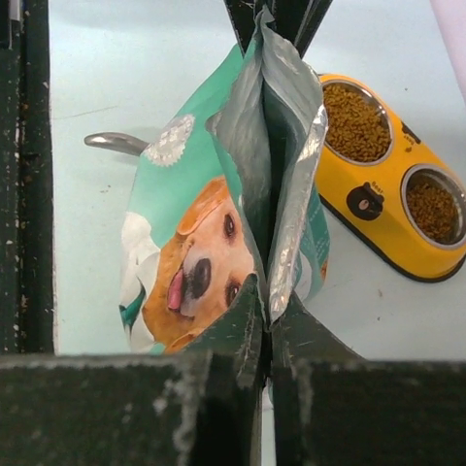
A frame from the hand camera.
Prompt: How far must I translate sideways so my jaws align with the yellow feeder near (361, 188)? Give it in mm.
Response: 123 mm right

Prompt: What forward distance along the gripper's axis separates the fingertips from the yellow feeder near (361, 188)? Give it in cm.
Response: 32.0 cm

